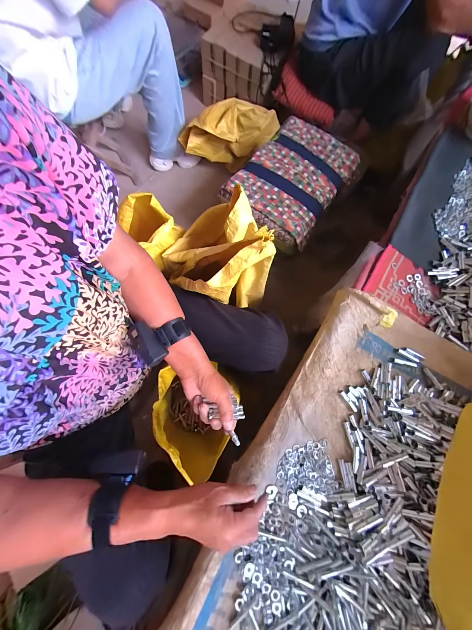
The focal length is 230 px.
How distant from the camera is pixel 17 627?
23.45 inches

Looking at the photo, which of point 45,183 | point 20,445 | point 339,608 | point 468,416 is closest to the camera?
point 45,183

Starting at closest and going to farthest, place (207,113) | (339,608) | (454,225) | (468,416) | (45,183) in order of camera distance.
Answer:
(45,183) → (339,608) → (468,416) → (454,225) → (207,113)

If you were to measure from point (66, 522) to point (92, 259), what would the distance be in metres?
0.31

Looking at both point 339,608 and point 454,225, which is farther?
point 454,225

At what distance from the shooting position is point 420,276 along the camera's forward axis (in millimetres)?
484

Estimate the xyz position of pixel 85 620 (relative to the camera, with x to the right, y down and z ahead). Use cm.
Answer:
(-40.8, 82.7, 61.8)

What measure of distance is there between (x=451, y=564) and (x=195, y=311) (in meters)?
0.50

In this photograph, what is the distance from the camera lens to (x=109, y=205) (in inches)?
10.33

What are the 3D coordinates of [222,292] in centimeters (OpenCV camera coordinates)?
(-2.7, -4.3, 44.5)

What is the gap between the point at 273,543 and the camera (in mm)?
349

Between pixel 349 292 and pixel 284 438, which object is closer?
pixel 284 438

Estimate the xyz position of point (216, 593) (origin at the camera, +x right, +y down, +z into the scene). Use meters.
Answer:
(-0.029, 0.411, 0.336)

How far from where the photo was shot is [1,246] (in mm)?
182

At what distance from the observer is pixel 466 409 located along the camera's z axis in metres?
0.38

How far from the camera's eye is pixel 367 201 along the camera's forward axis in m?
1.07

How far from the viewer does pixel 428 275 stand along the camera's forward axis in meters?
0.49

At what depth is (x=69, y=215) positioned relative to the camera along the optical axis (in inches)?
8.22

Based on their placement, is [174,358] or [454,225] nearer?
[174,358]

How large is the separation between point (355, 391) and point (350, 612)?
29.8cm

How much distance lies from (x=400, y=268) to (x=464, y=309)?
0.491ft

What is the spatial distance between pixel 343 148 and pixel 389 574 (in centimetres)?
106.8

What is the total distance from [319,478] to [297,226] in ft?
2.06
